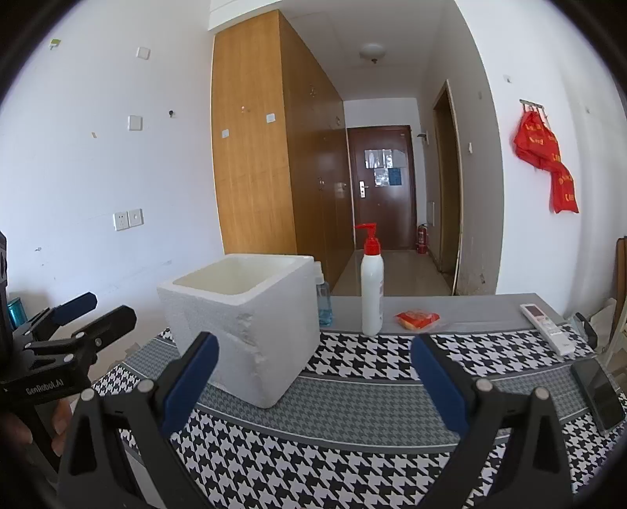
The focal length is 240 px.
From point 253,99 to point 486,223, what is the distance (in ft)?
5.75

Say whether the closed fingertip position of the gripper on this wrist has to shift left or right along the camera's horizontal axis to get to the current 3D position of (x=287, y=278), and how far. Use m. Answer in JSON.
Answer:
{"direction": "left", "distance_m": 0.034}

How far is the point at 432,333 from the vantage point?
0.40 meters

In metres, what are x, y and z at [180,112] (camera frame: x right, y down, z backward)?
(-0.857, -0.990, -1.126)

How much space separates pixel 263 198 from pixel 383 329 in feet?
4.22

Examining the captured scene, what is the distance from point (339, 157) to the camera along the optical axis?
112.52 inches

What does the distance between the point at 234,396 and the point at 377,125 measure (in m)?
4.01

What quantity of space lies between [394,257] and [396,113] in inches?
91.78

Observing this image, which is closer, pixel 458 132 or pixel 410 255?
pixel 458 132

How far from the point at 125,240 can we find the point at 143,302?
34.1cm

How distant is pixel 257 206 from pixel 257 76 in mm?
947

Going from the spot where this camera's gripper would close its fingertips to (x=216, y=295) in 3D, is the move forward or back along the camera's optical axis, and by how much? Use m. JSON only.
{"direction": "forward", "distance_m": 0.117}

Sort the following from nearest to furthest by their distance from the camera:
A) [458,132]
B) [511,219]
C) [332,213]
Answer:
[511,219] → [458,132] → [332,213]

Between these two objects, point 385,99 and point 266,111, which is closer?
point 266,111

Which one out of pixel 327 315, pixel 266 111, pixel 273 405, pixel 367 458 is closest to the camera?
pixel 367 458

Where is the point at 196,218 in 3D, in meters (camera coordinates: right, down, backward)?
(-0.770, -0.312, -1.415)

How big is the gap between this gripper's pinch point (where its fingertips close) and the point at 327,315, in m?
0.35

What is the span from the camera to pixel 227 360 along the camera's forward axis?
0.859ft

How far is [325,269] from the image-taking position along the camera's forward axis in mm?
2232

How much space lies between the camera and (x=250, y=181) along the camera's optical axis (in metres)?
1.48

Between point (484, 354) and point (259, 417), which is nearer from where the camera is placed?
point (259, 417)

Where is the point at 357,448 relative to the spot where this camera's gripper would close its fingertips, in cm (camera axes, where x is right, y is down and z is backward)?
(4.7, 16.4, -7.6)

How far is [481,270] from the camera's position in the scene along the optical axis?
54.13 inches

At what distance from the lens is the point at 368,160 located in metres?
3.49

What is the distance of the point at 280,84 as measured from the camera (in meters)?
1.21

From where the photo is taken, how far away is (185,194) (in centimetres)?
130.4

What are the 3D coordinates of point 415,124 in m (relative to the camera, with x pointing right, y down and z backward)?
(1.599, -2.247, -3.080)
